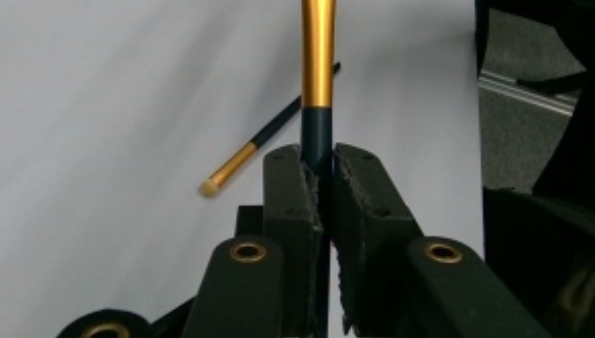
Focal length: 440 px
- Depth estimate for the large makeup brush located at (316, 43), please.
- roughly 8.6 centimetres
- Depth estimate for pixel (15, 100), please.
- roughly 25.6 centimetres
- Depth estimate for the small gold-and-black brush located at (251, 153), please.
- roughly 25.8 centimetres
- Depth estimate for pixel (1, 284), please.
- roughly 19.5 centimetres
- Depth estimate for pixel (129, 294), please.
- roughly 20.4 centimetres
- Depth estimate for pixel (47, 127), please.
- roughly 25.0 centimetres
